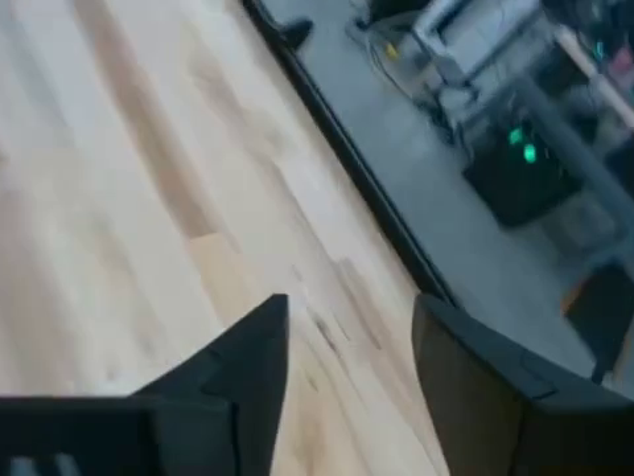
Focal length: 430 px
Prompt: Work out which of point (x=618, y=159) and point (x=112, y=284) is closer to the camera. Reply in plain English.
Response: Point (x=112, y=284) is nearer the lens.

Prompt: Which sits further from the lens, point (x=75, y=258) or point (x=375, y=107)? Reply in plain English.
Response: point (x=375, y=107)

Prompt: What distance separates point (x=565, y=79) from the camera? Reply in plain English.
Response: It's 276cm away.

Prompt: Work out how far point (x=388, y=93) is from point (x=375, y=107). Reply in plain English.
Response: Around 30cm.

